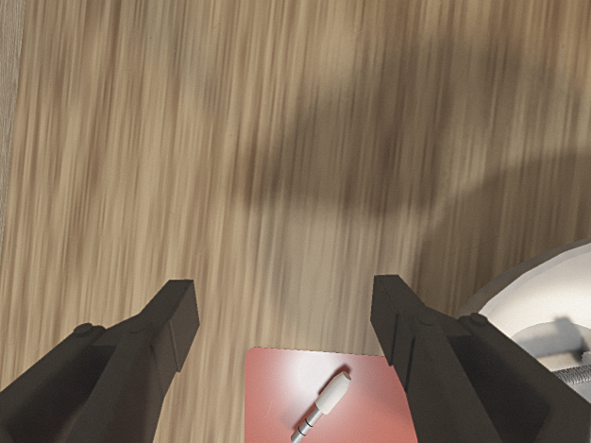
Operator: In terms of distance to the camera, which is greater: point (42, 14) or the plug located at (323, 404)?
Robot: point (42, 14)
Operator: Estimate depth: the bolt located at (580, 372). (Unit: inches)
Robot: 6 inches
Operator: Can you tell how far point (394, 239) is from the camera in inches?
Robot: 7 inches
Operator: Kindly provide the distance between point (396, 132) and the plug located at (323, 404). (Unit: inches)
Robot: 7 inches
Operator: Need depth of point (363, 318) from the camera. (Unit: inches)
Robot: 8 inches
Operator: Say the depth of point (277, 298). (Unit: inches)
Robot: 8 inches
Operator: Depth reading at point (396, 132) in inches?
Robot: 7 inches
